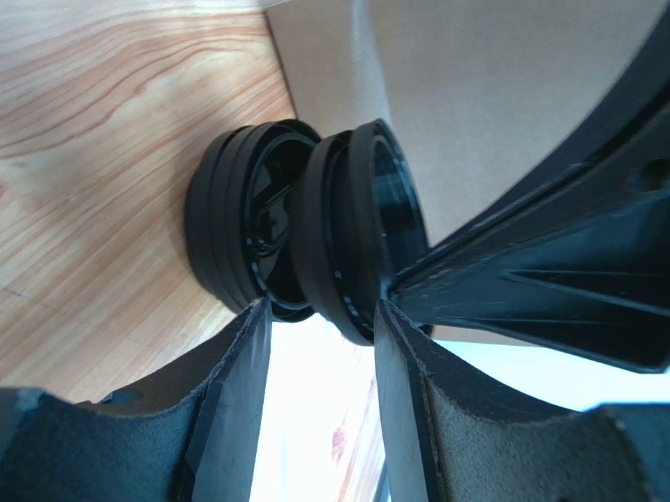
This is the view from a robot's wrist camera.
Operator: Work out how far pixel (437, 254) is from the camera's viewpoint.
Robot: ~14 cm
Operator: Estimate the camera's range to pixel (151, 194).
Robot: ~18 cm
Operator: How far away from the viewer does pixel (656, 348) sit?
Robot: ~13 cm
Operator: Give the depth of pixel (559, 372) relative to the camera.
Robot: ~52 cm
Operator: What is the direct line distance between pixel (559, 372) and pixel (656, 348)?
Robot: ~44 cm
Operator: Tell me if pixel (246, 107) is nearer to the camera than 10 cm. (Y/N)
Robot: N
